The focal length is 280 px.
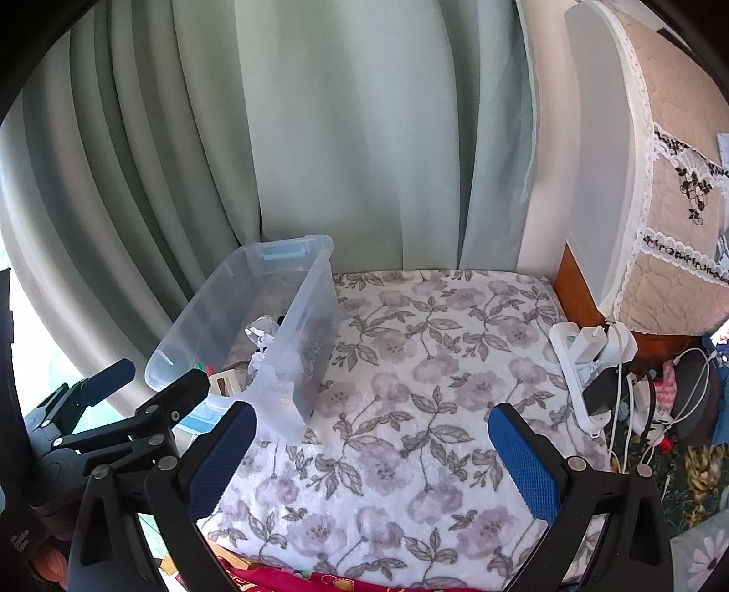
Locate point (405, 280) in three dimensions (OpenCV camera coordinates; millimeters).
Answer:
(73, -81, 564)

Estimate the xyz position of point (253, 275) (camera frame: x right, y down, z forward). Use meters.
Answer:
(-0.220, -0.086, 0.495)

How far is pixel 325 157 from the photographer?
387 millimetres

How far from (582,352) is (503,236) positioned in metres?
0.266

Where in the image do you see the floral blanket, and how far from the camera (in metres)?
(456, 346), 0.433 metres

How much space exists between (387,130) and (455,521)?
54.1 cm

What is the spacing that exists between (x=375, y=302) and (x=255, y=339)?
0.834 feet

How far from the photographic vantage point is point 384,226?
497mm

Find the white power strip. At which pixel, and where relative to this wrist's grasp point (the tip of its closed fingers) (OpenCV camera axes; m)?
(579, 364), offset (0.310, 0.030, 0.198)

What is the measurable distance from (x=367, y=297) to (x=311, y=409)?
0.254m

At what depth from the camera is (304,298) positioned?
0.327 meters

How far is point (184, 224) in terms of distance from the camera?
0.426m

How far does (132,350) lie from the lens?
0.315m

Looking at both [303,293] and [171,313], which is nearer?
[303,293]

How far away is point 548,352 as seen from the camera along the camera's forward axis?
386 millimetres

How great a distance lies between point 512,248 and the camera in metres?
0.500

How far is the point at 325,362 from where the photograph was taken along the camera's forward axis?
0.441 m

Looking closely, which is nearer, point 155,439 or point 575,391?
point 155,439

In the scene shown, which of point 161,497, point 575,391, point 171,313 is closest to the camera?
point 161,497
